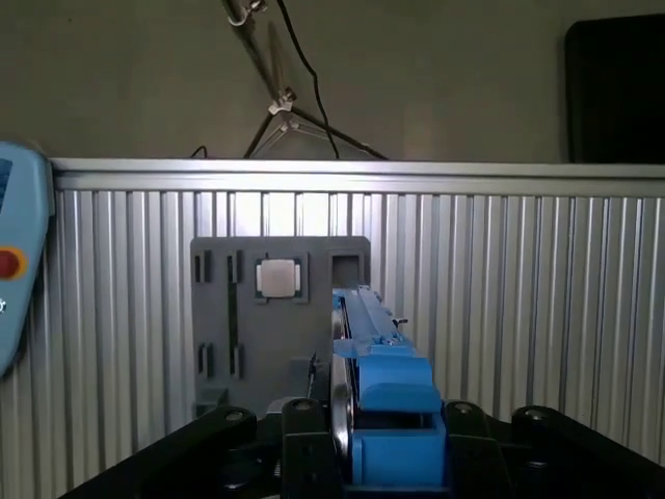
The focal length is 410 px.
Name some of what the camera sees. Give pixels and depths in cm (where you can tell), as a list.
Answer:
- small white-topped chip (277,278): 46.0 cm
- disk (374,343)

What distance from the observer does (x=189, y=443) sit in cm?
9.5

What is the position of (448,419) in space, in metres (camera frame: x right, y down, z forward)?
(0.030, 0.043, 0.107)

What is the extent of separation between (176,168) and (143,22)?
1093 mm

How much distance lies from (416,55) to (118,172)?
1071 mm

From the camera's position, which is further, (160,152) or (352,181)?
(160,152)

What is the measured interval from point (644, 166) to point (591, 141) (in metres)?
0.848

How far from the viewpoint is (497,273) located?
1.582 feet

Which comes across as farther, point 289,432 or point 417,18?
point 417,18

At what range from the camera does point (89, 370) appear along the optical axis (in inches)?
18.99

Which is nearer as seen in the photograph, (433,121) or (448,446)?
(448,446)

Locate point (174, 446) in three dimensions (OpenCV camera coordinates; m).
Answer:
(-0.037, 0.044, 0.095)

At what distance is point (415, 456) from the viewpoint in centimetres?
10.0

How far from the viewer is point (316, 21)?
49.50 inches

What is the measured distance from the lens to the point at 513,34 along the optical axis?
4.150ft

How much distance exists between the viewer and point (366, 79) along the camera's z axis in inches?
49.71

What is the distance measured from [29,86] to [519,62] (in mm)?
1536

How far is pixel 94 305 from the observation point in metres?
0.480
